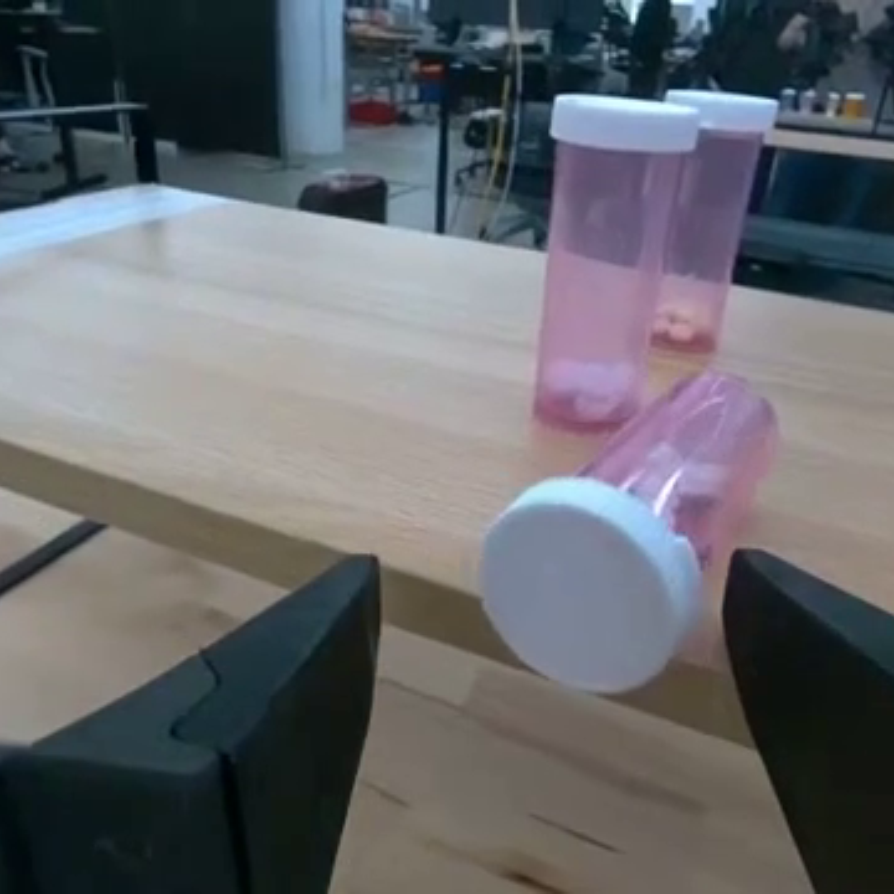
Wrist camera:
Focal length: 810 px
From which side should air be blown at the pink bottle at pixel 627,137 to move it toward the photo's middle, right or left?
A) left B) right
B
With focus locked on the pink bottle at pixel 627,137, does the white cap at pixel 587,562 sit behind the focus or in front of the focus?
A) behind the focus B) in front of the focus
B
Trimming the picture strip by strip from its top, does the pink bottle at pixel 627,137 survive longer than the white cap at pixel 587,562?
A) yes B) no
B
